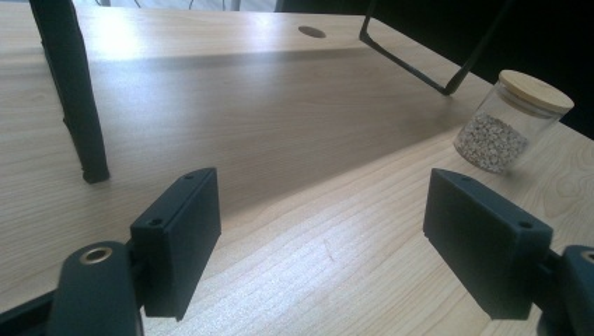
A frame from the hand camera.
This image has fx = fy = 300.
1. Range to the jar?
~11.1 inches
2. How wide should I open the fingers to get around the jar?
~2.5 inches
